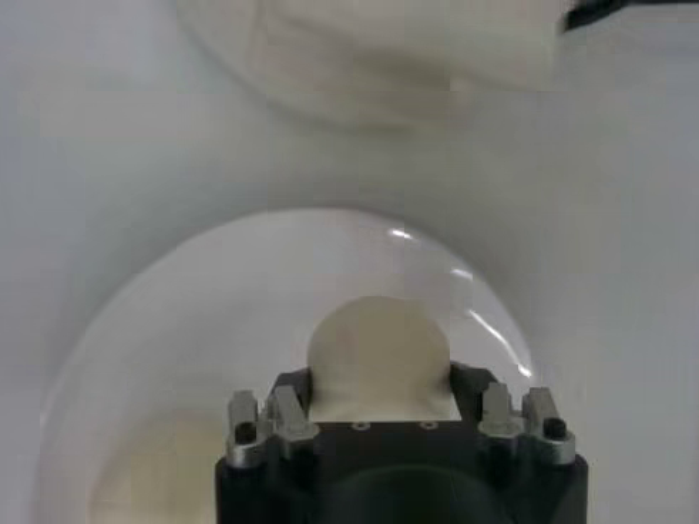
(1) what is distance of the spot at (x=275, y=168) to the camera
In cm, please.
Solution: 30.4 centimetres or so.
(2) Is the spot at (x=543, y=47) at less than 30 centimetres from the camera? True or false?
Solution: true
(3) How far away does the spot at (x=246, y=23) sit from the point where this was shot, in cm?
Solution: The camera is 29.7 centimetres from the spot at (x=246, y=23).
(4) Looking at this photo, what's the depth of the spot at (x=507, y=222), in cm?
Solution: Looks like 33.8 centimetres.
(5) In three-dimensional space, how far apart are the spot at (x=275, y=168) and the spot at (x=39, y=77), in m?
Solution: I get 0.144 metres.
